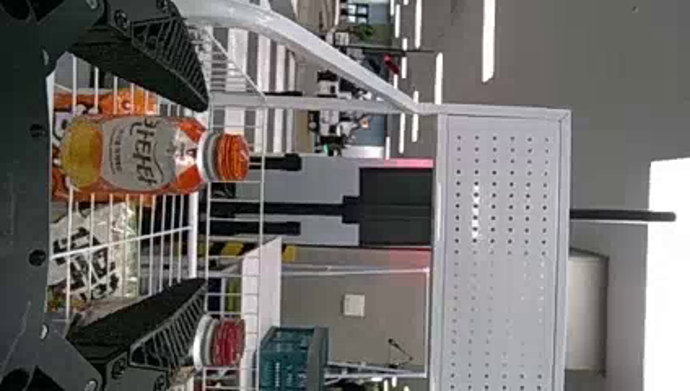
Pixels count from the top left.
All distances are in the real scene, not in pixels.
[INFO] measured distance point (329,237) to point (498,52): 2.9 m
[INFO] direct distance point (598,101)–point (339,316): 2.1 m
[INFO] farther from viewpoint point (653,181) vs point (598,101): point (598,101)
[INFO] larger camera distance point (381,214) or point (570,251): point (570,251)
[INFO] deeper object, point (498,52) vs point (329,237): point (498,52)
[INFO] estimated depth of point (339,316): 2.1 m
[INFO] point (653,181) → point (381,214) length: 1.4 m
